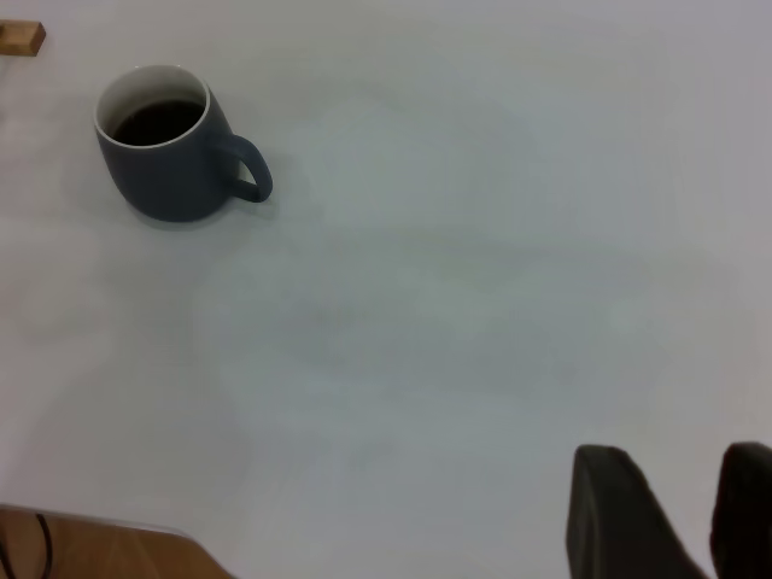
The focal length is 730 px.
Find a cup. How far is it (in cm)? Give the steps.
Pixel: (181, 177)
Opposite edges: (137, 67), (210, 214)
Span in the image = √((210 - 137)² + (214 - 67)²) = 164 px
Physical span ≈ 12.0 cm
Distance = focal length × physical span / span in the image = 730 × 12.0 / 164 = 53.4 cm
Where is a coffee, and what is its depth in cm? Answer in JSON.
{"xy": [157, 123], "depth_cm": 56.7}
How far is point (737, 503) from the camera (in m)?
0.121
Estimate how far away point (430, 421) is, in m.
0.502
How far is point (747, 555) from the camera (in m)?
0.118
